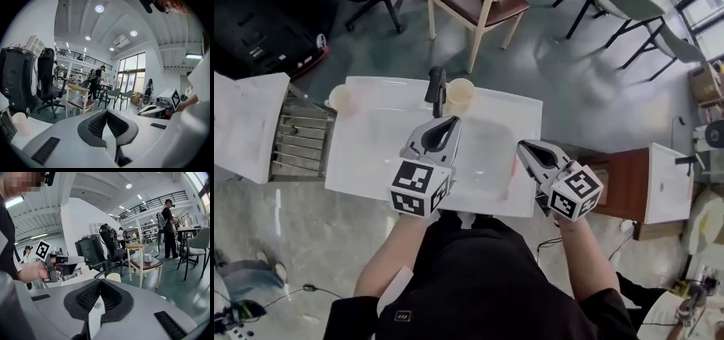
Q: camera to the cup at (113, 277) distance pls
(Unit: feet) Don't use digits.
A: one foot
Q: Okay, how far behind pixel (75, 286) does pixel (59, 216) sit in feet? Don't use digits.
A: six feet
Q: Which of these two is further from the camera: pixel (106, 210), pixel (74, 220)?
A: pixel (106, 210)
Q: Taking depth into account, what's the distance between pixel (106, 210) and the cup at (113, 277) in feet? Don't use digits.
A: twenty-five feet
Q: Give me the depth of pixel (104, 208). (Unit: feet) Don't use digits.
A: eighteen feet
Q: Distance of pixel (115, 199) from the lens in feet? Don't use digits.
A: fifteen feet
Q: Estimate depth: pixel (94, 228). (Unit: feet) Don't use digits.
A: eight feet
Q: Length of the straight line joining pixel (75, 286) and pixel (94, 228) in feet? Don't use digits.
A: nine feet
